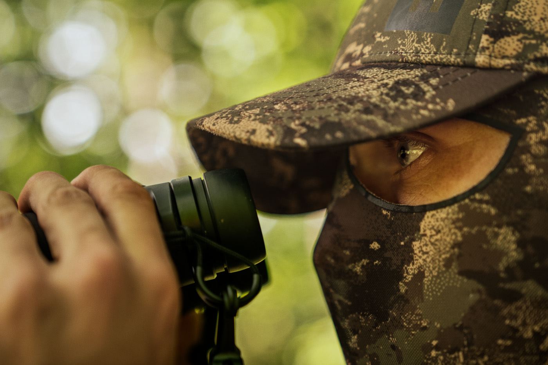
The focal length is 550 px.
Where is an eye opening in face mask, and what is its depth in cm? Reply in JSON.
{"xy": [433, 163], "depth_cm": 26.0}
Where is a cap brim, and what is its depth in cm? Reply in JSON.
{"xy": [337, 120], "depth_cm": 22.9}
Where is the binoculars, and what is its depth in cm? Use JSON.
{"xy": [208, 221], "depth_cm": 24.2}
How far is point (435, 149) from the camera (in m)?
0.260
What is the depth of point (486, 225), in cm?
23.5
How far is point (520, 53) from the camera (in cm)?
23.4
